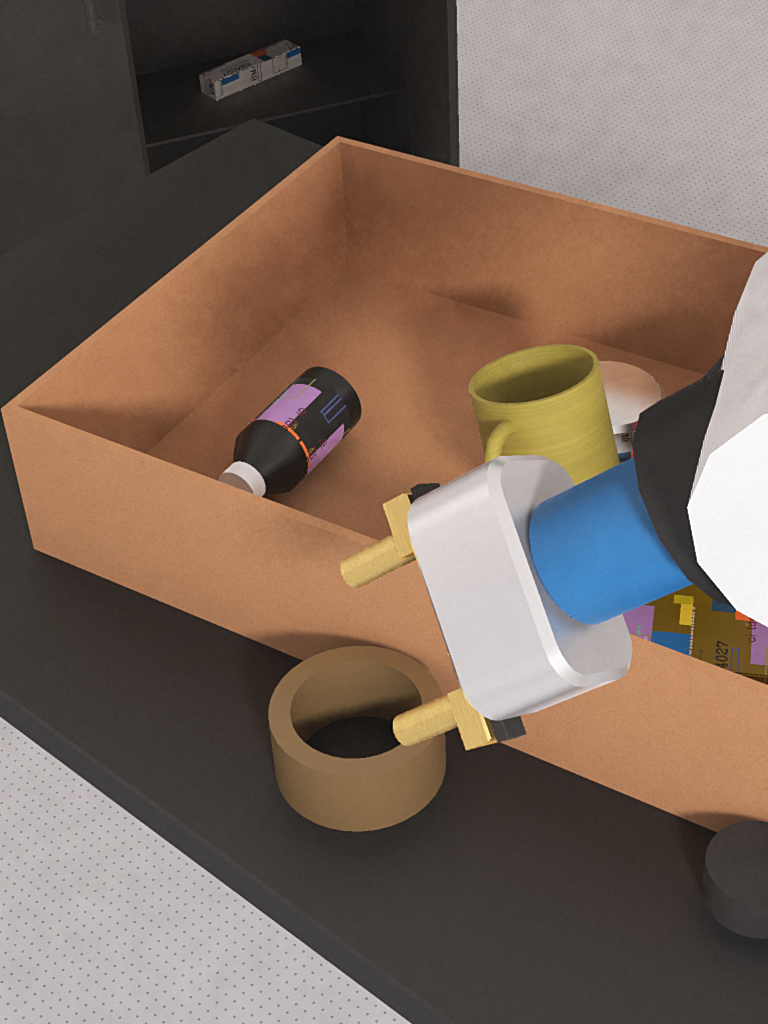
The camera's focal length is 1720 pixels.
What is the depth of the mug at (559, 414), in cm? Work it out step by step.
True size ≈ 8.4 cm
Opposite edges: (479, 431), (607, 405)
Size in the image = sqrt((607 - 479)^2 + (431 - 405)^2) = 131 px
Distance from the camera = focal length * true size / size in the image = 1720 * 8.4 / 131 = 110.3 cm
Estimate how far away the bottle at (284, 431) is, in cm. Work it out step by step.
True size ≈ 5.2 cm
Opposite edges: (263, 410), (317, 464)
Size in the image = sqrt((317 - 263)^2 + (464 - 410)^2) = 76 px
Distance from the camera = focal length * true size / size in the image = 1720 * 5.2 / 76 = 117.7 cm
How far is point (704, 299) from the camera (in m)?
1.245
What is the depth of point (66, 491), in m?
1.111
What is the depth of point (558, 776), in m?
1.000
